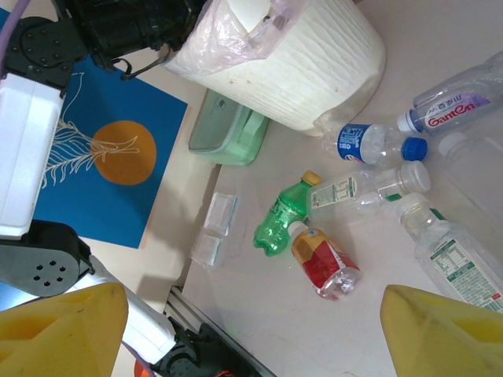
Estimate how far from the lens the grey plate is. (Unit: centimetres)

I can't find the grey plate in this picture.

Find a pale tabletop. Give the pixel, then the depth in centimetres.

(259,315), 55.3 centimeters

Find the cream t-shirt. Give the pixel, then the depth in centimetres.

I can't spot any cream t-shirt.

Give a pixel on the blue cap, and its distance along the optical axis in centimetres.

(415,148), 38.5 centimeters

